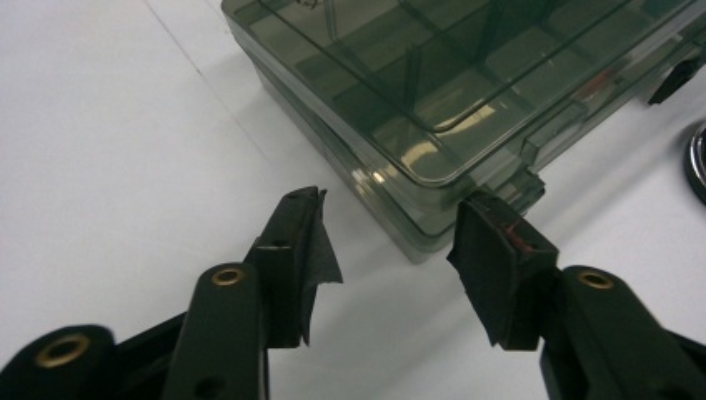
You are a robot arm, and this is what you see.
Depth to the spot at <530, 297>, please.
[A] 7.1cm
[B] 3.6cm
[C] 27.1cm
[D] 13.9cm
A
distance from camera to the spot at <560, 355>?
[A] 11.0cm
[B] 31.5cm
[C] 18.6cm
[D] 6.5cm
D
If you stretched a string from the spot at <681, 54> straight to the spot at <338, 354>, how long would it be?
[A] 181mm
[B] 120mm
A
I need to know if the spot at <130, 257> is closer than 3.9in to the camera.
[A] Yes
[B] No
B
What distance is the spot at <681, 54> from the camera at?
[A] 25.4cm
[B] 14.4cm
B
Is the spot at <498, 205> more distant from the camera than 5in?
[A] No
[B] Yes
A
